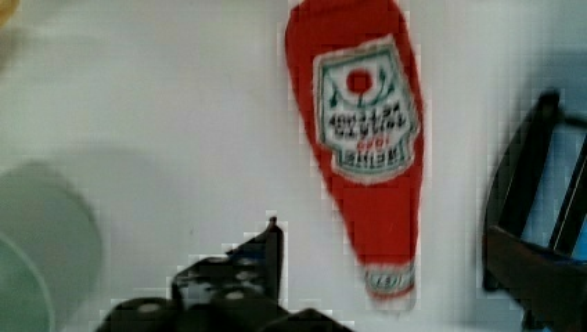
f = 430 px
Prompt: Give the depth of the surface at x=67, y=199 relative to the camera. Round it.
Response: Roughly 31 cm.

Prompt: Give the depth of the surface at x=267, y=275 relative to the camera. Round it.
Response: Roughly 11 cm.

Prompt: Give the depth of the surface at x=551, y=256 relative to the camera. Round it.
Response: Roughly 14 cm.

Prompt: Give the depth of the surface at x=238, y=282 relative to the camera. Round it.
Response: Roughly 11 cm.

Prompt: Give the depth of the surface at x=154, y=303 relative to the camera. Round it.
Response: Roughly 9 cm.

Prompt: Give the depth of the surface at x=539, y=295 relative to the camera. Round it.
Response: Roughly 14 cm.

